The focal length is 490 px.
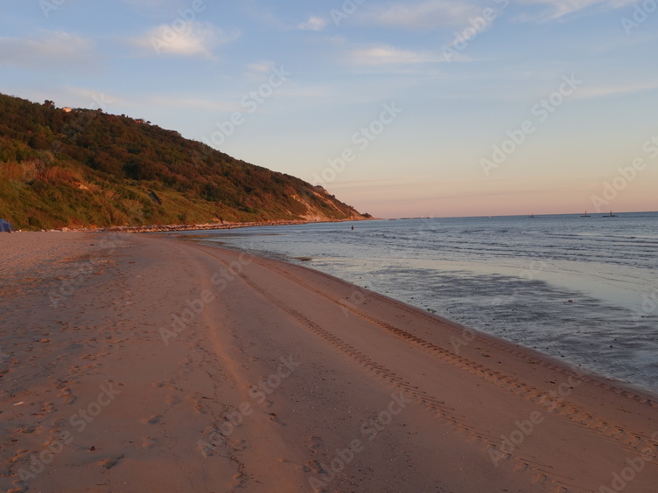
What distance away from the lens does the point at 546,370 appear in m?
7.21

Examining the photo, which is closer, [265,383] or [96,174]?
[265,383]

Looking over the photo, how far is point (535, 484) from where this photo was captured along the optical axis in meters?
3.84

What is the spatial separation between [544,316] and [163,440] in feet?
31.2

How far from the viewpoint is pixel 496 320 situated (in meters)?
10.8

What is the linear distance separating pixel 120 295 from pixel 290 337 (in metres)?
4.64

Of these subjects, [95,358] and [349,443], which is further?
[95,358]

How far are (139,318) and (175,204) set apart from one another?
73.1m

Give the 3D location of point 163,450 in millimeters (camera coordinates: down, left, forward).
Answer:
(1590, 1293, 3687)

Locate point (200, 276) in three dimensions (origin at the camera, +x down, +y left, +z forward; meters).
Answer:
(0.93, 3.96, 14.67)

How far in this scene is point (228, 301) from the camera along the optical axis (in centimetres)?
1093

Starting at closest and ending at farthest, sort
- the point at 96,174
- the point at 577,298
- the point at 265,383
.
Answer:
1. the point at 265,383
2. the point at 577,298
3. the point at 96,174

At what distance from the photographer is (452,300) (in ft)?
43.5

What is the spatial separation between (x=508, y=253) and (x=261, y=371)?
24.8 metres

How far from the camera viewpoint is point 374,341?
8.16 m

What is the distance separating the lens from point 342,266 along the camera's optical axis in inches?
889

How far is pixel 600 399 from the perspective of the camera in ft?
19.9

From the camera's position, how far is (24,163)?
49.3m

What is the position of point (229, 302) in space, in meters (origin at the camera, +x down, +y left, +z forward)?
(1.26, 2.23, 10.71)

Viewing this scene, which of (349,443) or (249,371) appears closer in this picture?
(349,443)

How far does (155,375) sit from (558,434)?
4.24m

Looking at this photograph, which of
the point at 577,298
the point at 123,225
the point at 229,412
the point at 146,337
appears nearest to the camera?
the point at 229,412

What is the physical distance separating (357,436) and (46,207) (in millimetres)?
51540
